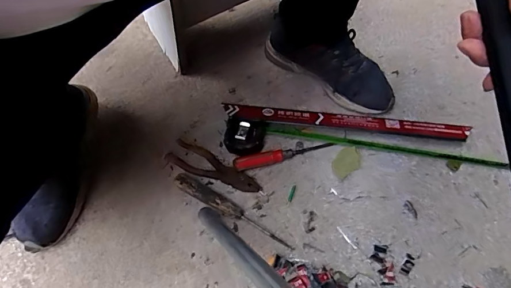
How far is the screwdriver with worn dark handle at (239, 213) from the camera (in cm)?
59.0
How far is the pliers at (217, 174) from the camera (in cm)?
63.3
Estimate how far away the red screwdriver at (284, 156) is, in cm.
63.8
